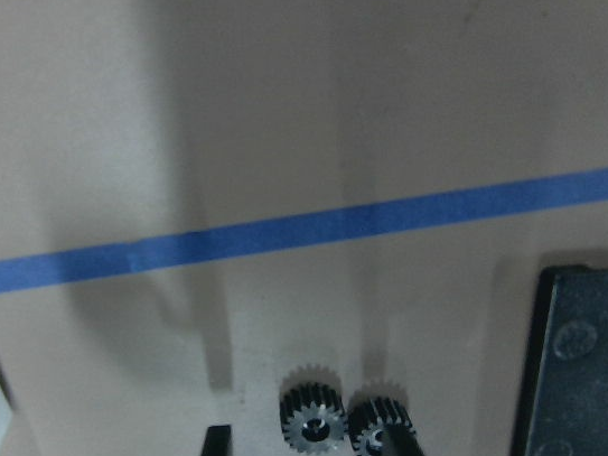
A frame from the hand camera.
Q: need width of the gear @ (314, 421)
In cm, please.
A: 2.2 cm
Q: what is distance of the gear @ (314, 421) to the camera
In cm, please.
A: 17.4 cm
